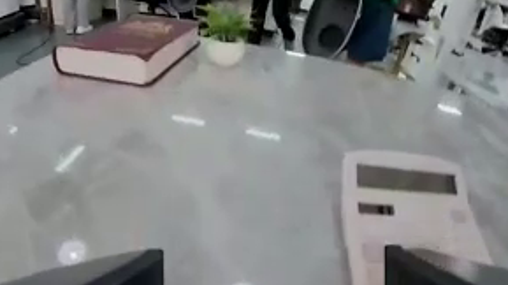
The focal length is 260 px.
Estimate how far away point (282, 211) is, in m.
0.21
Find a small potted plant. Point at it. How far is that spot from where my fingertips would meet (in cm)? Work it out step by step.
Where the fingertips would meet: pixel (294, 246), depth ≈ 11.0 cm
Small potted plant: pixel (225, 25), depth ≈ 40.1 cm
Forward = object depth − fingertip depth = 40.1 − 11.0 = 29.1 cm
Right of the fingertips ≈ -8.8 cm
Down from the fingertips ≈ -21.0 cm
Straight-line distance = √(forward² + right² + down²) = √(29.1² + (-8.8)² + (-21.0)²) = 36.9 cm
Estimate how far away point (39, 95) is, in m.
0.27
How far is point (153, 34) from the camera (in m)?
0.39
